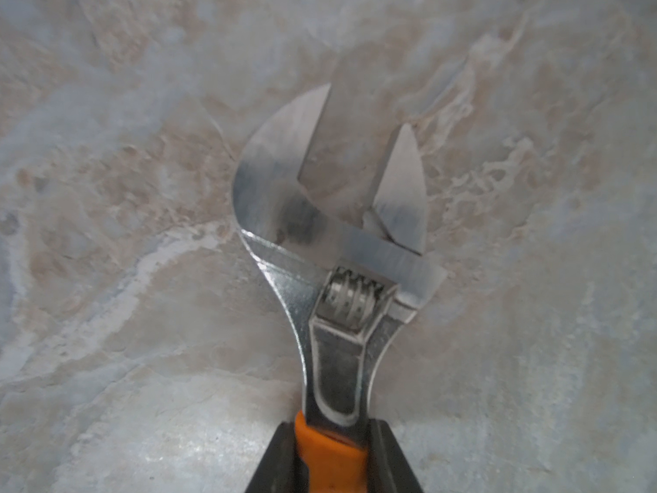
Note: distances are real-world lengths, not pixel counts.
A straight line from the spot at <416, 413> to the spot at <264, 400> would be 53mm long.
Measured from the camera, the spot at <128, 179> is 88mm away.
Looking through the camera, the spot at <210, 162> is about 88mm away.
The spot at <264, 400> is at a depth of 99mm.
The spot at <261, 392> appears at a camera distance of 98mm.
